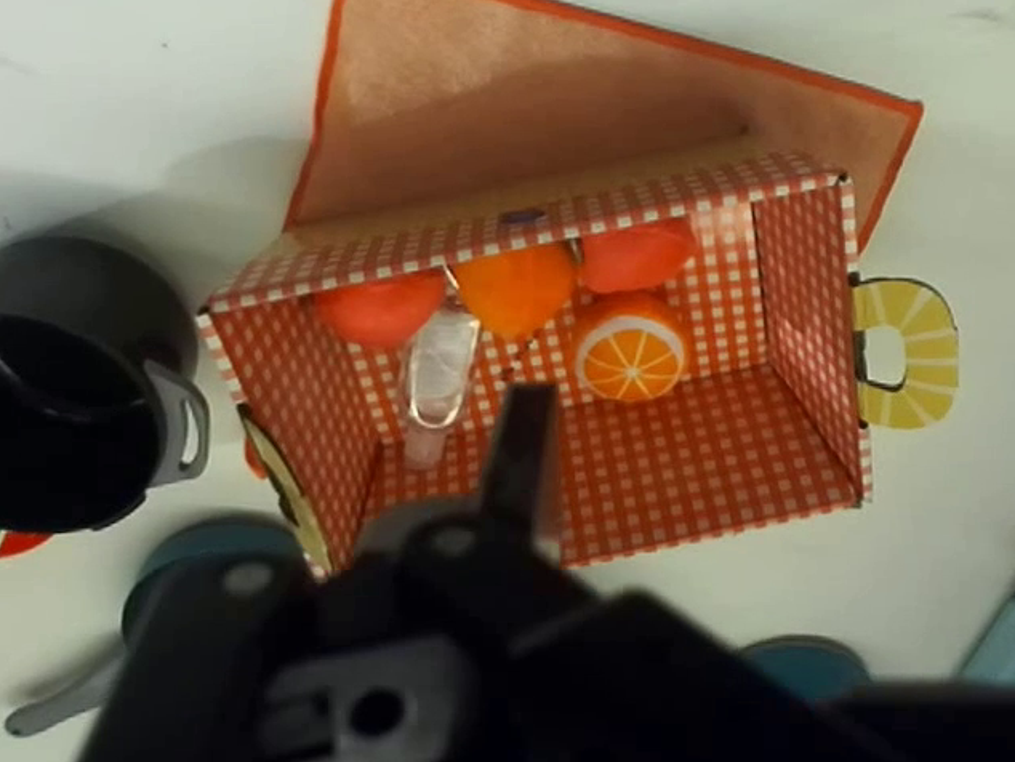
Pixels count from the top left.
I'm wondering whether the orange slice at [631, 344] is less wide than 0.1 metres.

yes

Report the depth value at the black pot at [28, 397]. In m, please.

0.567 metres

I'd like to know the distance between the orange slice at [631, 344] and the black pot at [28, 397]. In m, please.

0.293 metres

Depth to the orange slice at [631, 344], please. In m, please.

0.551 metres

